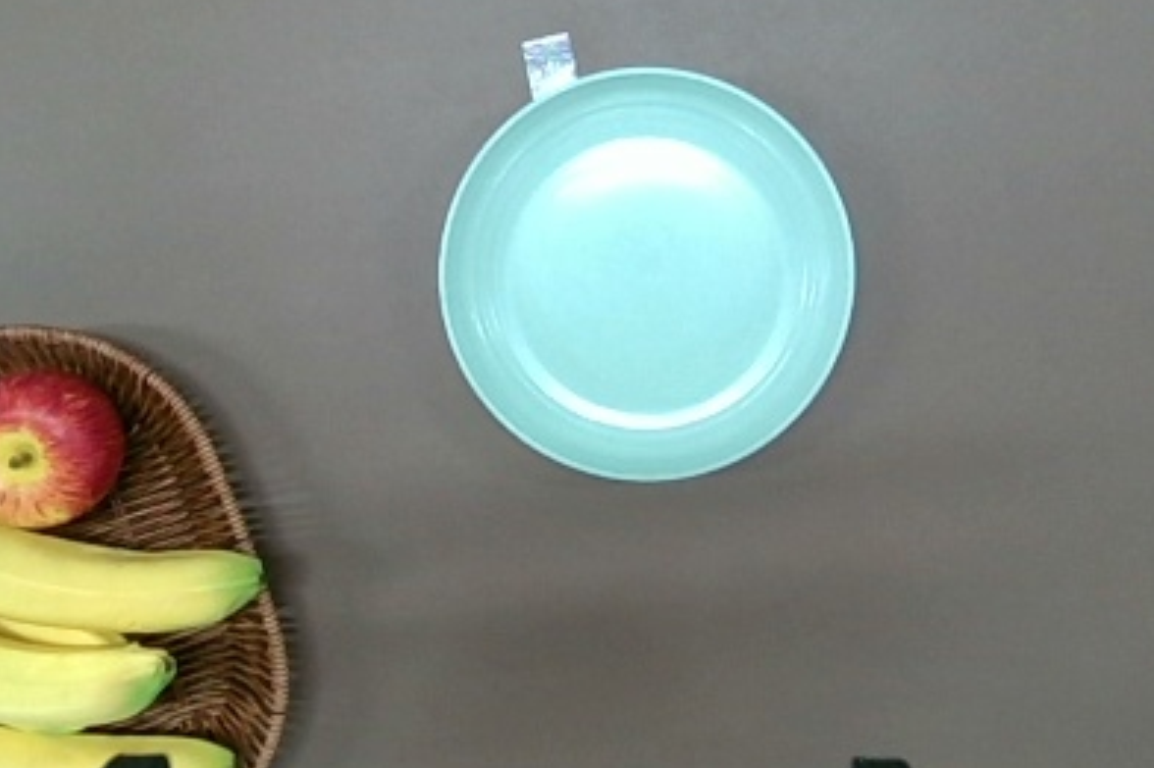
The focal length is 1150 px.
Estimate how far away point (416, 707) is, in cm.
59.7
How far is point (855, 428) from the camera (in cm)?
57.1
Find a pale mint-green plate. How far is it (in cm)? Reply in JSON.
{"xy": [646, 251], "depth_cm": 56.1}
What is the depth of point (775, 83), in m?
0.556
